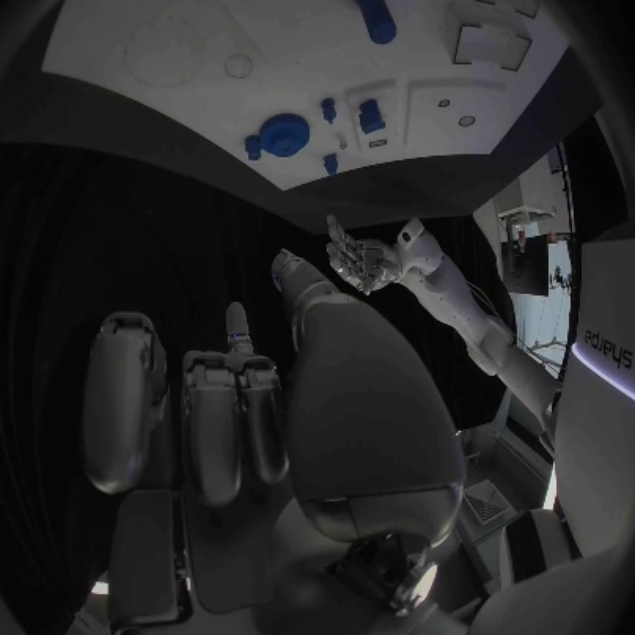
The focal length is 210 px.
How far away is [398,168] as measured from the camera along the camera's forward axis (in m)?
0.35

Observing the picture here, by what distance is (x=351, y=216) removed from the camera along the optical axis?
63.4 centimetres

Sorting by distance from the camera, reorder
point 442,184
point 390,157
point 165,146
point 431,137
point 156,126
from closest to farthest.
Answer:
point 156,126 → point 165,146 → point 431,137 → point 390,157 → point 442,184

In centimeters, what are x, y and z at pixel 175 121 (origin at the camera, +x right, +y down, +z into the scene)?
(-14.3, -17.1, 15.4)

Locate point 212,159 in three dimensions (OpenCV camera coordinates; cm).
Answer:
(-14.2, -18.4, 24.5)

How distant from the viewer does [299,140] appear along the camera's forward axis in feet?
0.73

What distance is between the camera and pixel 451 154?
28.3cm

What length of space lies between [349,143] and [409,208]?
39.7 cm

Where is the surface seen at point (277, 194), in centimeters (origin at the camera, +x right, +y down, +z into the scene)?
(-8.0, -21.1, 41.4)

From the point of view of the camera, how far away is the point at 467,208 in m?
0.55

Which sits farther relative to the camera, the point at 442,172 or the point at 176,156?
the point at 442,172

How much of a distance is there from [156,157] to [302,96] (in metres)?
0.20

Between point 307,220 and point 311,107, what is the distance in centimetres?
44.8

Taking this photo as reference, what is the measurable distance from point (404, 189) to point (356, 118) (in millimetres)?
292

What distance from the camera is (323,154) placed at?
29.1cm

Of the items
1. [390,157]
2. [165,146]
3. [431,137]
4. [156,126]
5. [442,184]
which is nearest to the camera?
[156,126]

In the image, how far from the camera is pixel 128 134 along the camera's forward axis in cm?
13.5

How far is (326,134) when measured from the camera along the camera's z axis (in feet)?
0.80

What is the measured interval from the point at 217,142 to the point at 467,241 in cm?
136.6

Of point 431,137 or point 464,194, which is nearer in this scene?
point 431,137

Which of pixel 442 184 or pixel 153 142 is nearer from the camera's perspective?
pixel 153 142

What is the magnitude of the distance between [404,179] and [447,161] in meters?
0.10

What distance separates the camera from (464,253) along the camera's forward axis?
1087 mm
